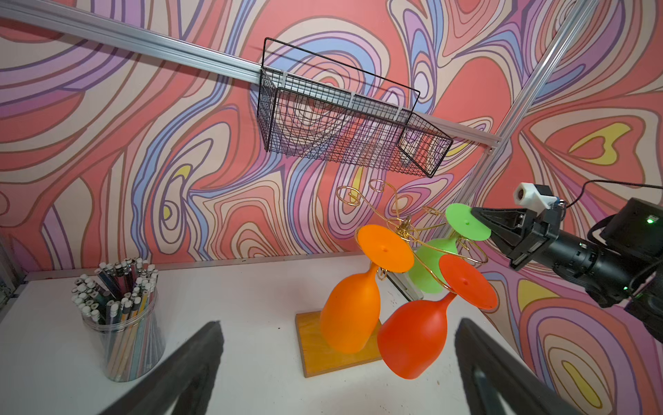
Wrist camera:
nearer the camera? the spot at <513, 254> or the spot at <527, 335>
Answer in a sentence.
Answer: The spot at <513, 254> is nearer.
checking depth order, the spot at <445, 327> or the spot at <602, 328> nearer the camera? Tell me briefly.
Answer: The spot at <445, 327>, I think.
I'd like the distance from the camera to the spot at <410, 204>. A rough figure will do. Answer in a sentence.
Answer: The camera is 83 centimeters from the spot at <410, 204>.
